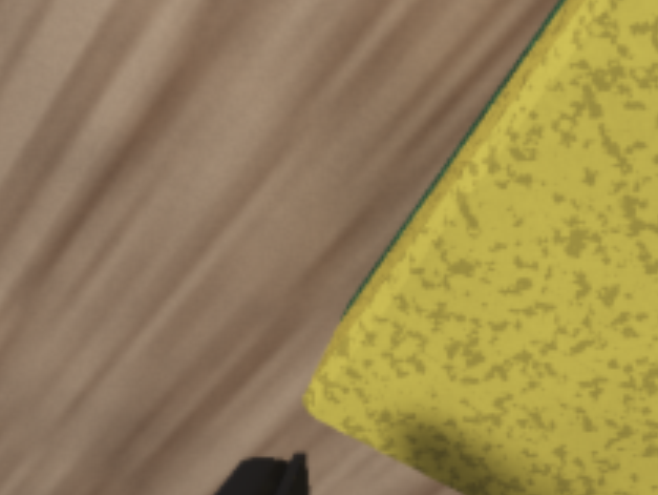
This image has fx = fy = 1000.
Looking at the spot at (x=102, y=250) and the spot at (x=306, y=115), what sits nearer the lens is the spot at (x=306, y=115).
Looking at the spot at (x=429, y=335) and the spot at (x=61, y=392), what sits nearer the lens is the spot at (x=429, y=335).
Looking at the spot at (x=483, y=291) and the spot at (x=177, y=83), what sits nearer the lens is the spot at (x=483, y=291).
